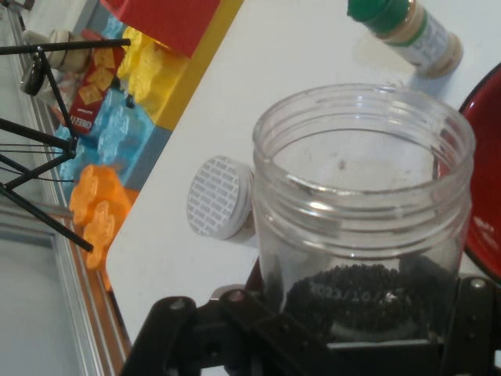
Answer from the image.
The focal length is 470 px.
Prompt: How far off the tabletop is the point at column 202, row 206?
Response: 11.6 cm

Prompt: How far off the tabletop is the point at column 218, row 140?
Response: 0.0 cm

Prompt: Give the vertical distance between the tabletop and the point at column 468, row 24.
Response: 0.0 cm

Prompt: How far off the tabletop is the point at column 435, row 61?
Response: 1.8 cm

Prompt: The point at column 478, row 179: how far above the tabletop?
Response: 4.0 cm

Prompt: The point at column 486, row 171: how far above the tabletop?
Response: 3.6 cm

